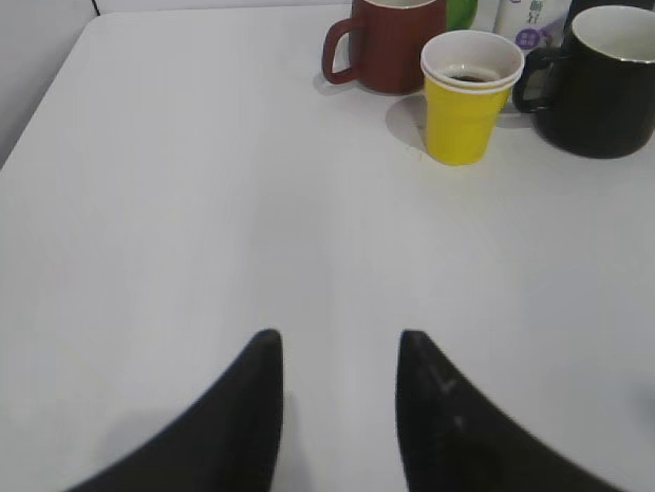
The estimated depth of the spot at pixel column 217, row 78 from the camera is 51.1 cm.
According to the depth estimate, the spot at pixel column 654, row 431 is 27.7 cm from the camera.
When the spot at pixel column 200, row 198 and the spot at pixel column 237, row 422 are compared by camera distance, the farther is the spot at pixel column 200, row 198.
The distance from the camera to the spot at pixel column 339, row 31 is 43.8 cm.
